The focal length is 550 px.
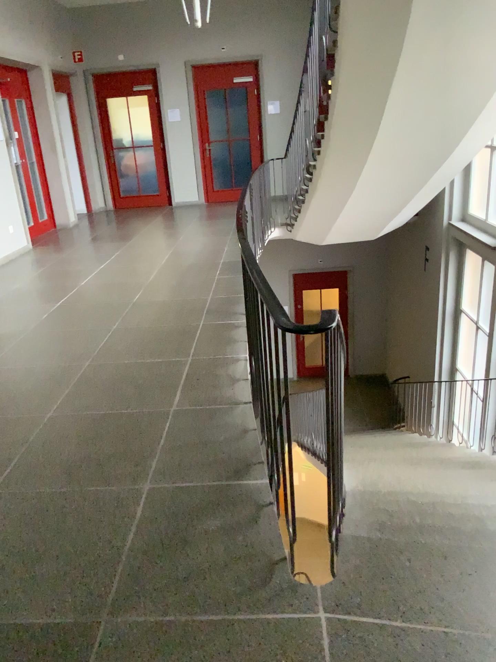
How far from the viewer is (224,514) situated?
2.17 metres

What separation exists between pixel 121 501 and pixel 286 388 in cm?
107

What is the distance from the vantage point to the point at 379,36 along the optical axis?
349 cm

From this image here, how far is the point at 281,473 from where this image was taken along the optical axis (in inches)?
68.7

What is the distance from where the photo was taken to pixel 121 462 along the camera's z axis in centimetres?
255

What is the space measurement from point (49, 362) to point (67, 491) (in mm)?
1520

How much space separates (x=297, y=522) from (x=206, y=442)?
0.95 metres

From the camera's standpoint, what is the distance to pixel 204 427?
2818mm

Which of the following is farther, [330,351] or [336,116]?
[336,116]

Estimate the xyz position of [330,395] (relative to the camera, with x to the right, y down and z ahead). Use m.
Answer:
(0.27, 0.23, 1.78)

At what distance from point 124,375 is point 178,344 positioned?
0.54m

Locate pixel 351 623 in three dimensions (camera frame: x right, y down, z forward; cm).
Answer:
(32, 91, 166)

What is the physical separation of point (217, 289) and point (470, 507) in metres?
2.93

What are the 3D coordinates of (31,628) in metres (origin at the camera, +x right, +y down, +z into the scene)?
(-0.67, 0.95, 1.71)

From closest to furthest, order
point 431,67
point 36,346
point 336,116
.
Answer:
point 431,67 → point 36,346 → point 336,116

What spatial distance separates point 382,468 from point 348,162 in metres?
2.69

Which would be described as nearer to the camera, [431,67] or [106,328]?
[431,67]

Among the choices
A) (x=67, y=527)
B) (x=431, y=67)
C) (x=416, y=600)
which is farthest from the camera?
(x=431, y=67)

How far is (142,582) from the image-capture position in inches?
73.5

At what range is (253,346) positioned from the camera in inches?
98.5

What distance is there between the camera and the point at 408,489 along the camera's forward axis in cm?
362

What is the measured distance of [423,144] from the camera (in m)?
4.74

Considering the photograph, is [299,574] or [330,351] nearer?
[330,351]
